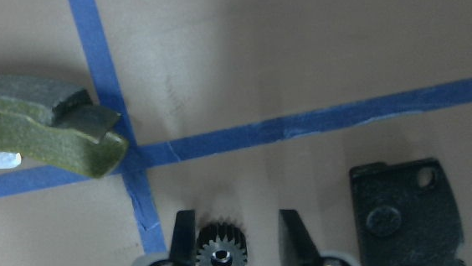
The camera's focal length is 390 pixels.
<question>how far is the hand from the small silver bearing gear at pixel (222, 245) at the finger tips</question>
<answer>0.008m.</answer>
